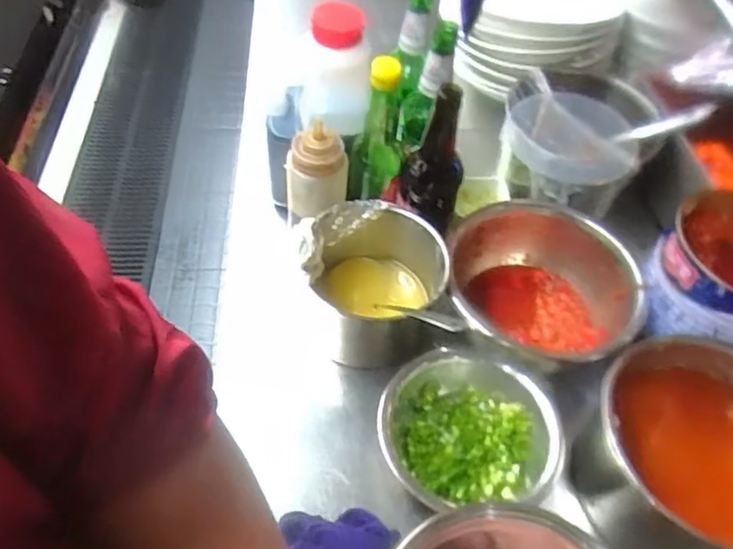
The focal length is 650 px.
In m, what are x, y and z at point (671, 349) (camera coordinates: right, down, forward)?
(0.294, 0.072, 0.627)

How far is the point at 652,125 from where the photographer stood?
805 mm

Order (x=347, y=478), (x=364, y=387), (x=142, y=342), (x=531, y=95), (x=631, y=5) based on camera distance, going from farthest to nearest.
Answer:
(x=631, y=5) > (x=531, y=95) > (x=364, y=387) > (x=347, y=478) > (x=142, y=342)

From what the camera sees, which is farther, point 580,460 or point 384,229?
point 384,229

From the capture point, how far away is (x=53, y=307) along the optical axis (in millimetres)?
250

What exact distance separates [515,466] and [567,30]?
55.7cm

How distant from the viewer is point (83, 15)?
246.7cm

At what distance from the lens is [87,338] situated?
259 millimetres

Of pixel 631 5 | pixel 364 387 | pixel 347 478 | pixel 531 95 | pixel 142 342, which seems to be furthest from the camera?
pixel 631 5

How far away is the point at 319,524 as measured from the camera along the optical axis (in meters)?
0.565

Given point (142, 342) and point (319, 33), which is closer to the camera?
point (142, 342)

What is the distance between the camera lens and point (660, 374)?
0.660m

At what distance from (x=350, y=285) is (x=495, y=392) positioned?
0.210m

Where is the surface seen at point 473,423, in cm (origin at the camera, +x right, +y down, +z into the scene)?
(10.9, 15.2, 66.5)

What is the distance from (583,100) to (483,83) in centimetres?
16.5

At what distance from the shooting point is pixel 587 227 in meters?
0.723

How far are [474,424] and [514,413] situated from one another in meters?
0.042

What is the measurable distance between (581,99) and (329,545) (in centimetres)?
59.6

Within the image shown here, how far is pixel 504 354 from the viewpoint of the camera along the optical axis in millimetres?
666

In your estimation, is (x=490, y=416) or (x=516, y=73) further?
(x=516, y=73)

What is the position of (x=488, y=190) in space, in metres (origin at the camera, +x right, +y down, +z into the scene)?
(0.162, -0.111, 0.864)

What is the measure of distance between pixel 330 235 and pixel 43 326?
1.543ft

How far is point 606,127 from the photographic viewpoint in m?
0.817
